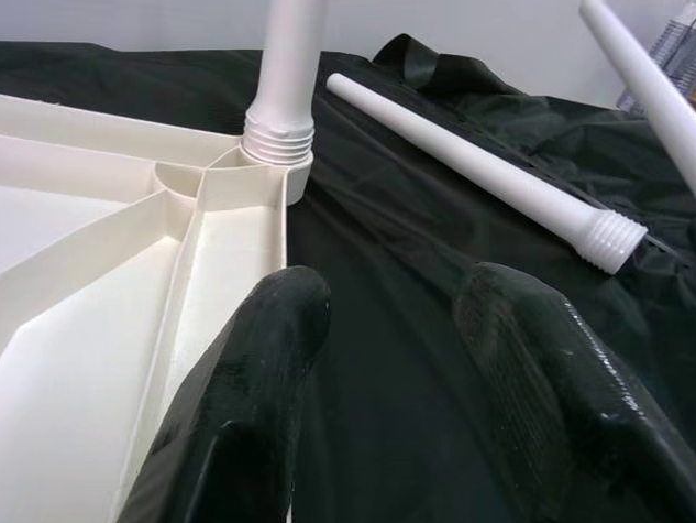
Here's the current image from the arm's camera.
true distance the spot at pixel (x=369, y=112) to the spot at pixel (x=164, y=443)	498 mm.
nearer to lens (the spot at pixel (x=164, y=443) / the spot at pixel (x=345, y=221))	The spot at pixel (x=164, y=443).
the spot at pixel (x=227, y=210) depth (from camera)	297 mm.
the spot at pixel (x=352, y=228) depth (from camera)	341 mm.
